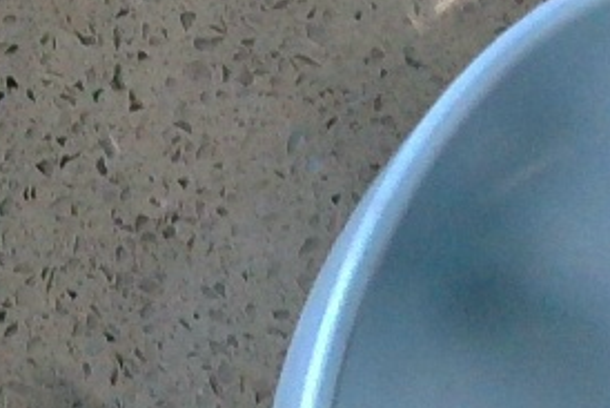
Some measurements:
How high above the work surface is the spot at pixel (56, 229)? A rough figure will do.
0cm
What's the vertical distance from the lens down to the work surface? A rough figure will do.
13cm
